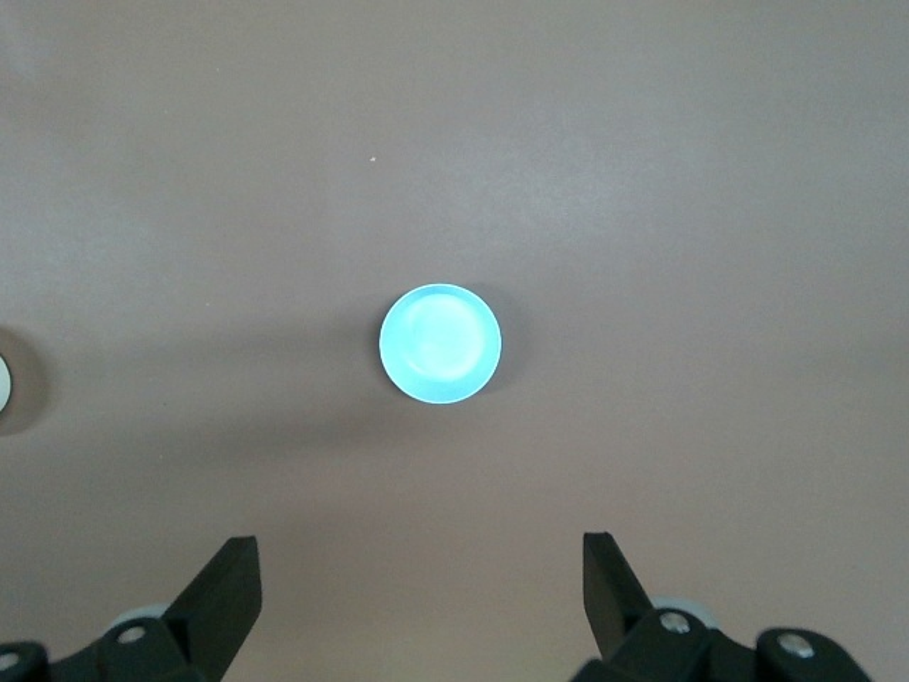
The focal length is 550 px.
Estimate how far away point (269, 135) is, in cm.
55.2
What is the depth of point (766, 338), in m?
0.592
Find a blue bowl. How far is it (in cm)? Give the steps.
Location: (442, 345)
Edge pixels: (378, 344), (502, 344)
Size in the image = 502 − 378 = 124 px
Actual size ≈ 12.9 cm
Distance from the camera = focal length × actual size / size in the image = 550 × 12.9 / 124 = 57.2 cm
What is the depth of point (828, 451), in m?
0.614
